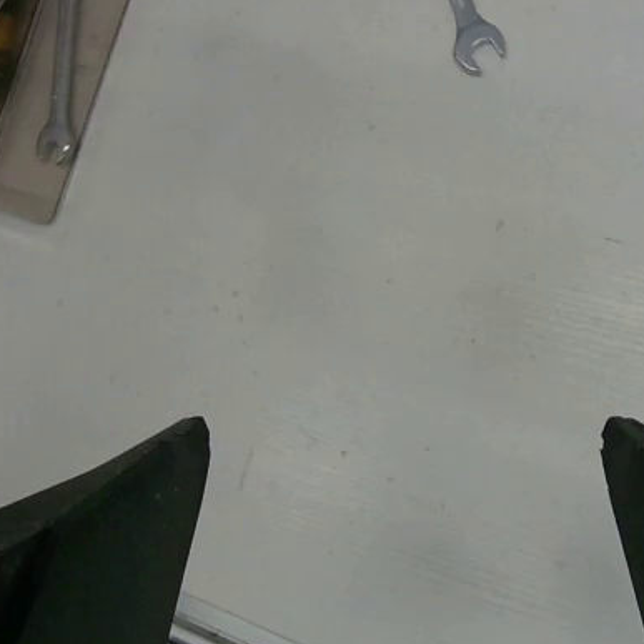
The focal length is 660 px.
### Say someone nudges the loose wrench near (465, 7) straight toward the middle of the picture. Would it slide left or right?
left

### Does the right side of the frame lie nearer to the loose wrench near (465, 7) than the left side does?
yes

